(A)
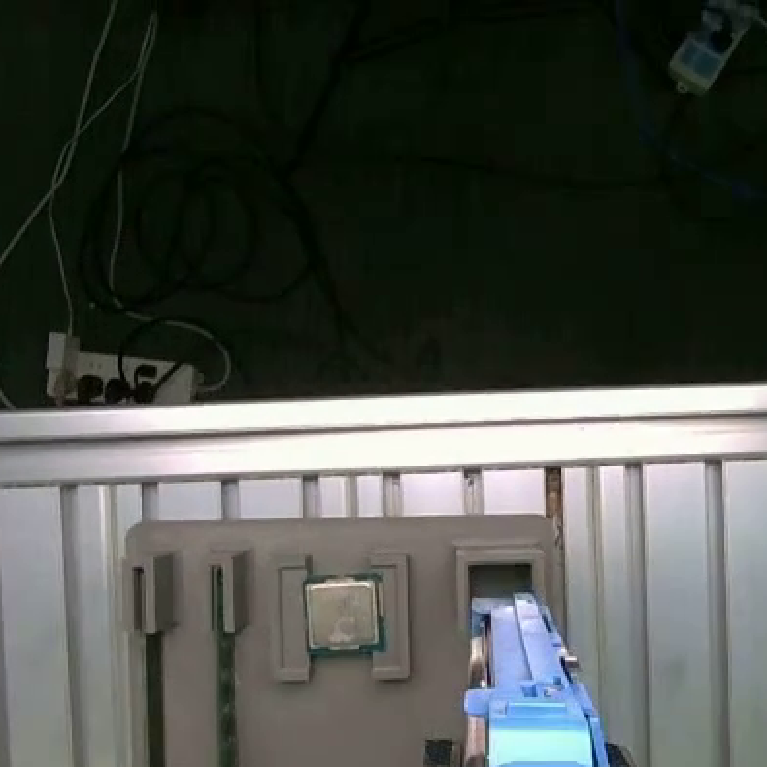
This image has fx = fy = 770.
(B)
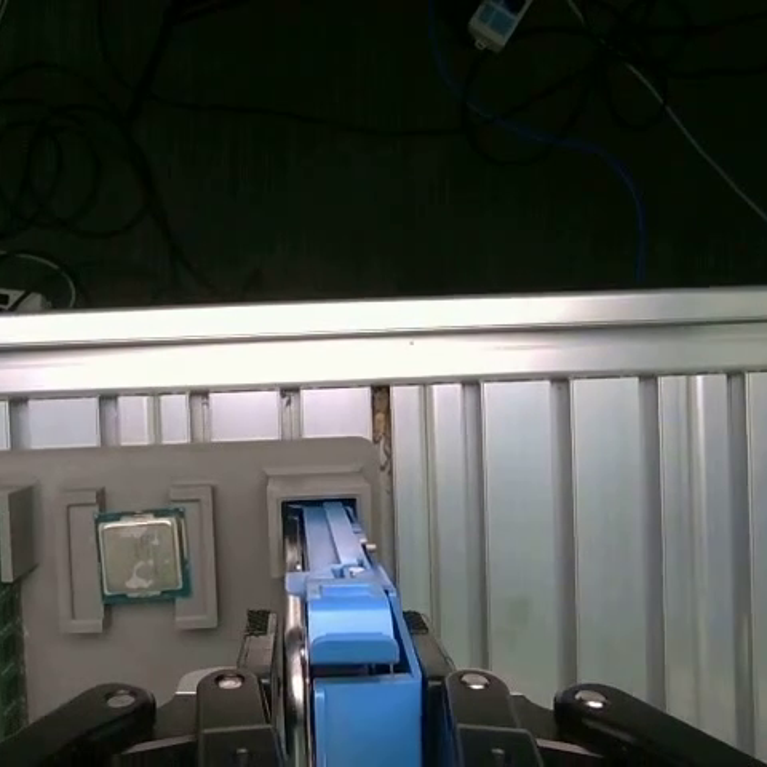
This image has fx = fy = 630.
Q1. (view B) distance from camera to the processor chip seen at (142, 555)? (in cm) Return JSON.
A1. {"value_cm": 25.6}

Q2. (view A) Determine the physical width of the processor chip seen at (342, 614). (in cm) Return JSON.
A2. {"value_cm": 3.7}

